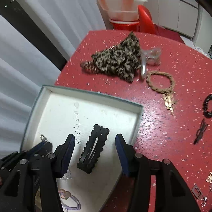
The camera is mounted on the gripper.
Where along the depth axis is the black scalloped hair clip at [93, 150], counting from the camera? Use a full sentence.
Measured from the camera, the black scalloped hair clip at [93, 150] is 149 millimetres away.
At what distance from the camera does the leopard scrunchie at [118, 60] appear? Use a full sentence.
The camera depth at the leopard scrunchie at [118, 60] is 169 millimetres.
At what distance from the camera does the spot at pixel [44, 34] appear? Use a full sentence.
The spot at pixel [44, 34] is at a depth of 317 millimetres.
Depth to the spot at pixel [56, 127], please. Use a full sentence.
Seen from the camera, the spot at pixel [56, 127] lies at a depth of 184 millimetres.
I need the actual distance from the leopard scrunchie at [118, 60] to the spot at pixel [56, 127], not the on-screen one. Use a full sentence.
distance from the leopard scrunchie at [118, 60] to the spot at pixel [56, 127] is roughly 177 millimetres
